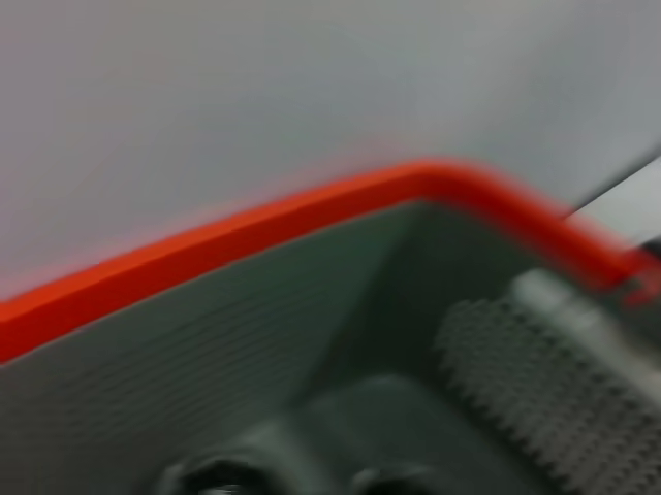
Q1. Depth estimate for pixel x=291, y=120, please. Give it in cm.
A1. Pixel x=291, y=120 sits about 27.0 cm away.

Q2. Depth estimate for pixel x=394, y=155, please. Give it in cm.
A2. Pixel x=394, y=155 sits about 33.4 cm away.

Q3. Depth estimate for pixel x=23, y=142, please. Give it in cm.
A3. Pixel x=23, y=142 sits about 20.0 cm away.

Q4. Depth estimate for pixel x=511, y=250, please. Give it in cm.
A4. Pixel x=511, y=250 sits about 35.1 cm away.

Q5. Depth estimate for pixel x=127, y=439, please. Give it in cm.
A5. Pixel x=127, y=439 sits about 32.1 cm away.

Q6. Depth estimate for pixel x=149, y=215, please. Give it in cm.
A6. Pixel x=149, y=215 sits about 25.2 cm away.

